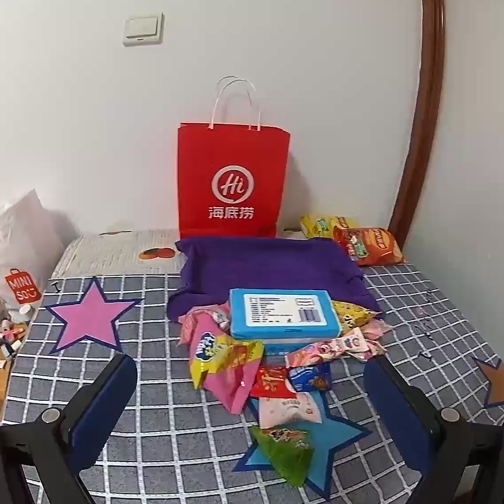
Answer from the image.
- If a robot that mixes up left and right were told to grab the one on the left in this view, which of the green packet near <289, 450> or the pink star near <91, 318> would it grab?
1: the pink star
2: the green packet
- 2
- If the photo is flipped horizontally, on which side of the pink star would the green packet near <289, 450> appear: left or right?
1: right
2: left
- 2
